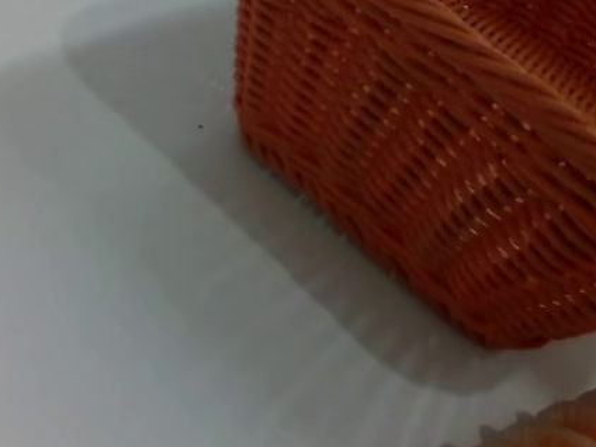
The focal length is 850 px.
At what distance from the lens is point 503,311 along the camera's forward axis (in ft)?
0.886

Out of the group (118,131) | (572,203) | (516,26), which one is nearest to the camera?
(572,203)

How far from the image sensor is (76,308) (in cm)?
23.9

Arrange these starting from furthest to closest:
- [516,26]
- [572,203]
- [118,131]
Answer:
[516,26]
[118,131]
[572,203]

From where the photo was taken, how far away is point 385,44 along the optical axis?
0.241 m

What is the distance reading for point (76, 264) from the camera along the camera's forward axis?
9.80 inches

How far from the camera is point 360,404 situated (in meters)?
0.258

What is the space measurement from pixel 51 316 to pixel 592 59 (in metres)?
0.335

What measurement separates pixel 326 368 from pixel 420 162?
2.71 inches

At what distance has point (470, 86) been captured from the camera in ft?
0.750

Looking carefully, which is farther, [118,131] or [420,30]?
[118,131]

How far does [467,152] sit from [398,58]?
33mm

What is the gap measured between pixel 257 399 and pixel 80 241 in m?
0.070

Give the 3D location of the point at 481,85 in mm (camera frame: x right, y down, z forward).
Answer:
(48, -36, 223)

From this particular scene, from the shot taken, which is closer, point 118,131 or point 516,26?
point 118,131

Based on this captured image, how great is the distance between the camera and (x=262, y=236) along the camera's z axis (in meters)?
0.290

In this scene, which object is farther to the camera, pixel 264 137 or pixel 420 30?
pixel 264 137

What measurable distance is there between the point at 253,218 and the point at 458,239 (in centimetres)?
7.2

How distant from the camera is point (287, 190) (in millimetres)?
311

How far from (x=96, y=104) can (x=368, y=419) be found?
14.3cm

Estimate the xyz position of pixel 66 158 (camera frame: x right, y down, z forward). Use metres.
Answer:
(-0.075, -0.021, 0.276)

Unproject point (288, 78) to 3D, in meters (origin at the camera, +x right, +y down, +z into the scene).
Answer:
(-0.003, -0.047, 0.276)

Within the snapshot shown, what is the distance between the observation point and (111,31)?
0.333 meters
